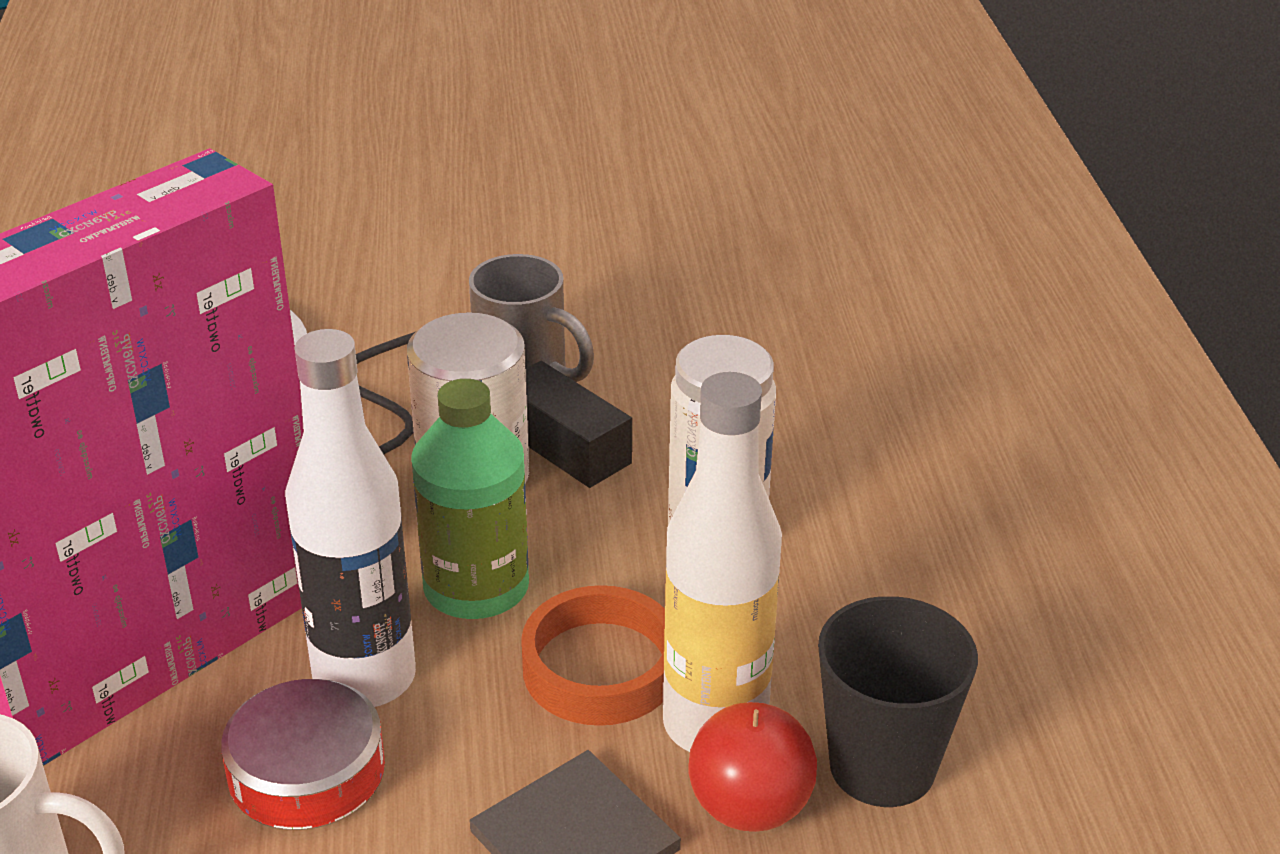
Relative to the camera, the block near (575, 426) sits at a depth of 45.5 in.
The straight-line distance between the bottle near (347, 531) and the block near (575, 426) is 10.2 in.
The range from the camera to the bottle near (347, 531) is 36.5 in.
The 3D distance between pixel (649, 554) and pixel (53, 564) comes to 14.6 in.
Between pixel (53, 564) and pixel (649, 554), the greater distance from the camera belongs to pixel (649, 554).
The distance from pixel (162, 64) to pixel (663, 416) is 28.6 in.
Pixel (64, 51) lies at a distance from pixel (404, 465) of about 29.5 in.
